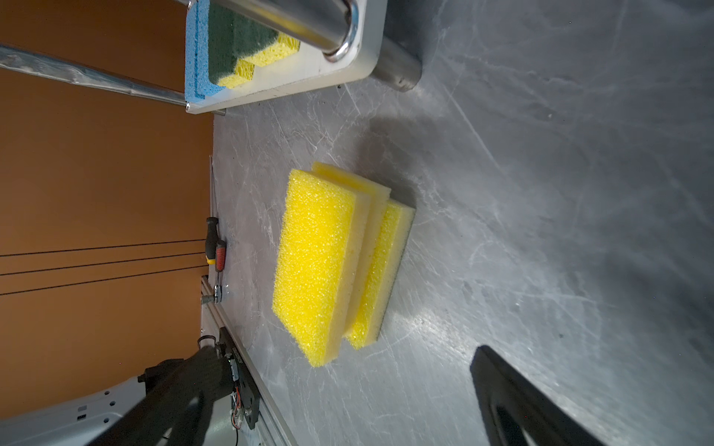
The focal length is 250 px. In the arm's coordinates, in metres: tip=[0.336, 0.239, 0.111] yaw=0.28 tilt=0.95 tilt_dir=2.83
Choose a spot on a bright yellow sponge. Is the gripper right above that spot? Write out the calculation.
Bright yellow sponge: at (363, 183)
Spot straight below the gripper: (461, 301)
Error right in the picture: about -0.048 m
Error up in the picture: about 0.072 m
Picture right, in the arm's axes = (cos(yaw), sin(yaw)) = (cos(0.28), sin(0.28)) = (0.961, 0.276)
Picture up, in the arm's axes = (-sin(yaw), cos(yaw)) = (-0.276, 0.961)
Move = error right * picture right + error up * picture up = -0.048 * (0.961, 0.276) + 0.072 * (-0.276, 0.961) = (-0.066, 0.056) m
New position = tip + move = (0.336, 0.239) + (-0.066, 0.056) = (0.270, 0.295) m
Distance to move = sqrt((-0.066)^2 + 0.056^2) = 0.087 m
Lined up (within 0.02 m)? 0.087 >= 0.02, so no
